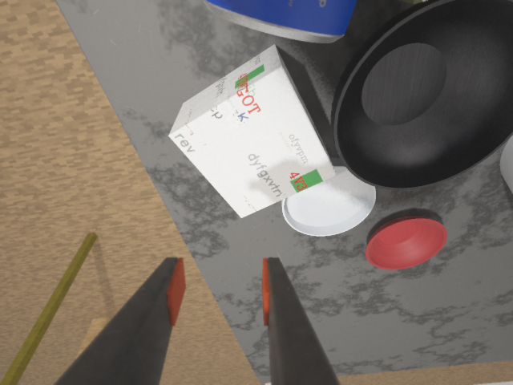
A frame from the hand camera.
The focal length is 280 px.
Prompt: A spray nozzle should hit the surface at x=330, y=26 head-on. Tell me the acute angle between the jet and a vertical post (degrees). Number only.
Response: 36

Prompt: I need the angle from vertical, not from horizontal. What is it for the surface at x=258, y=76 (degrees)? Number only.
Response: 1

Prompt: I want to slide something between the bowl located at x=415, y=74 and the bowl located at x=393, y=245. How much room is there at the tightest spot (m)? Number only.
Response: 0.071

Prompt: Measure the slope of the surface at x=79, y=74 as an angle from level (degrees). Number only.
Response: 0

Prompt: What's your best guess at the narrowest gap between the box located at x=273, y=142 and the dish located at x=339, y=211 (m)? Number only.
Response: 0.018

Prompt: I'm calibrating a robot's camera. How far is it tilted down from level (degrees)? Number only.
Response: 51

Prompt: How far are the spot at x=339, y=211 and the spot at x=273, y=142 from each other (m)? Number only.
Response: 0.158

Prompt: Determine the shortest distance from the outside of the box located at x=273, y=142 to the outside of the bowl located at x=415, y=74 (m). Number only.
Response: 0.007

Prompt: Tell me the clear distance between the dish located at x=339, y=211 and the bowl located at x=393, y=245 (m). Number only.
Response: 0.022

